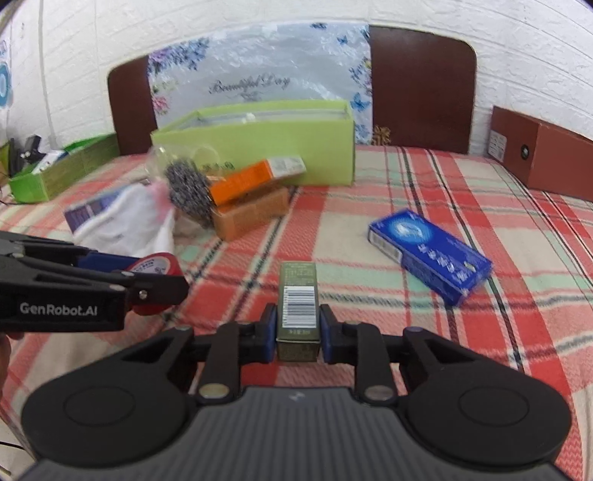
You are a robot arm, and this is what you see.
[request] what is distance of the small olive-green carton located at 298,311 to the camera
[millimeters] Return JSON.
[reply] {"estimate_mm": 127}
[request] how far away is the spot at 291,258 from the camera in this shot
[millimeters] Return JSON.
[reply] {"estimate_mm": 239}
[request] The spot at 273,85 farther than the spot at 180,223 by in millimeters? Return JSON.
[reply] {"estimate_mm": 212}
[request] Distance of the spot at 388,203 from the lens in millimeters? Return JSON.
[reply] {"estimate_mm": 316}
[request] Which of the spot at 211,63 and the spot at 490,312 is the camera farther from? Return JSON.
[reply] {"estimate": "spot at 211,63"}
